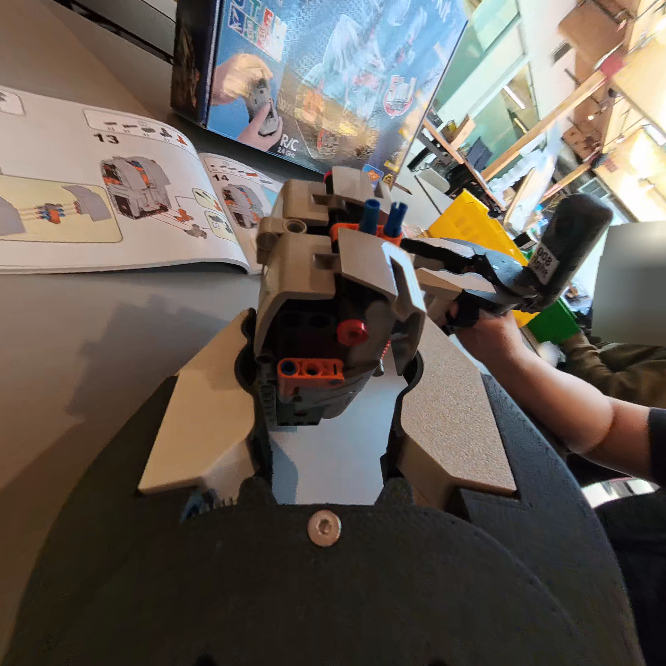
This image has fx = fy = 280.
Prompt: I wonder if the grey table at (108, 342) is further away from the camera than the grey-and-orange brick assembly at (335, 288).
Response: yes

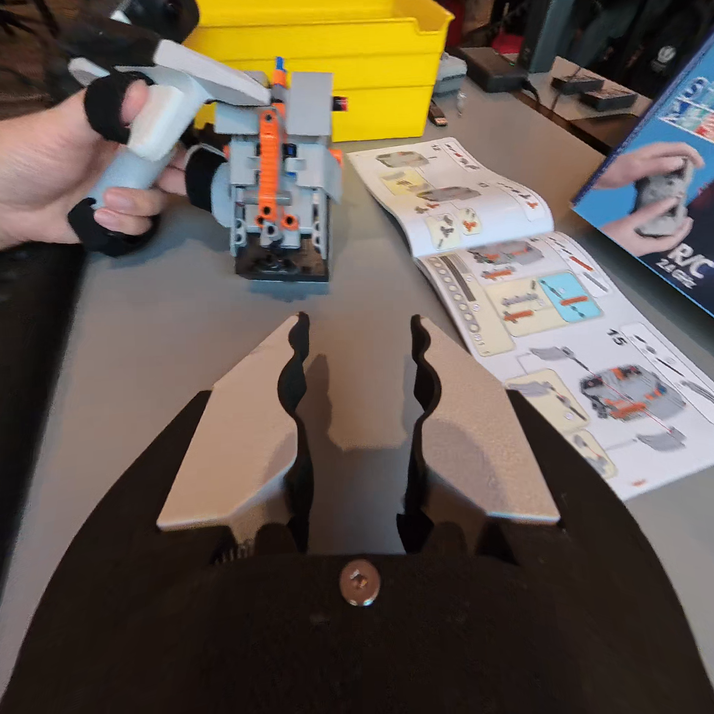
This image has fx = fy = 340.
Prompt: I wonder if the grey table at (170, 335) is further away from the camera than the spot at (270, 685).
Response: yes

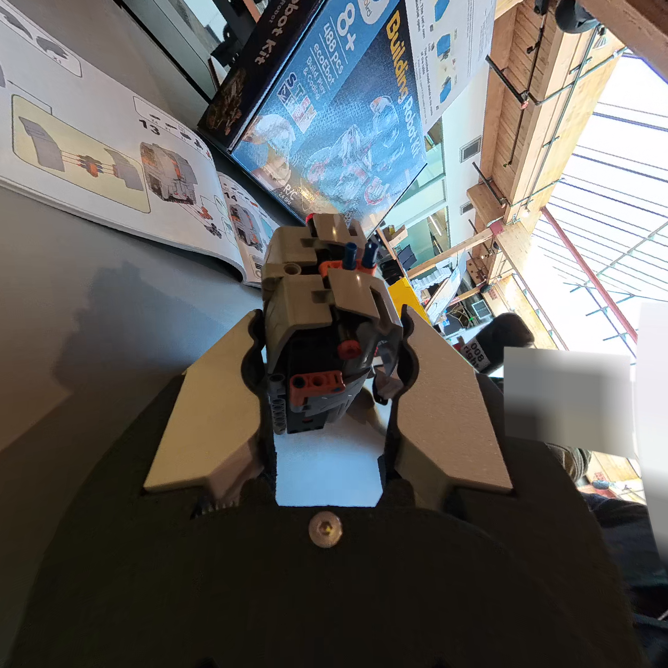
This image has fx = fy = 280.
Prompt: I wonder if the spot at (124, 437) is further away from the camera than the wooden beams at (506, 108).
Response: no

